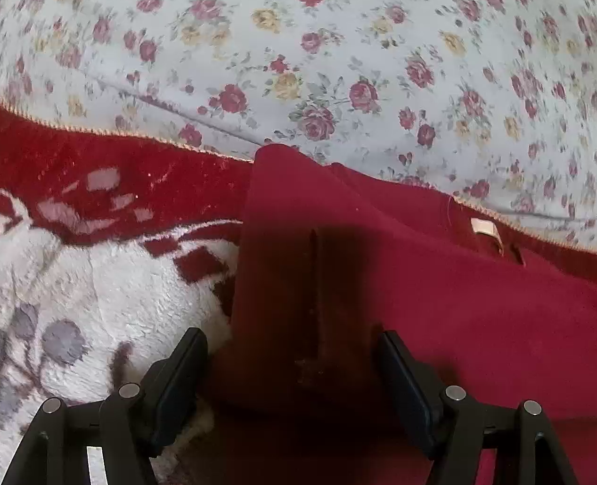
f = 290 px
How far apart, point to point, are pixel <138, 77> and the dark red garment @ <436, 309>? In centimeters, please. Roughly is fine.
29 centimeters
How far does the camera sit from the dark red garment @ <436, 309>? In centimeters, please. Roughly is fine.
12 centimeters
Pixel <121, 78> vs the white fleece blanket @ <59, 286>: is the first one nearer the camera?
no
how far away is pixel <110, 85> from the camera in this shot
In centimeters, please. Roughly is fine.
20 centimeters
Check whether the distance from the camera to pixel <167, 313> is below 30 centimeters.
yes
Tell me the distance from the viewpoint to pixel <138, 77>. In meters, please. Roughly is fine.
0.20 meters
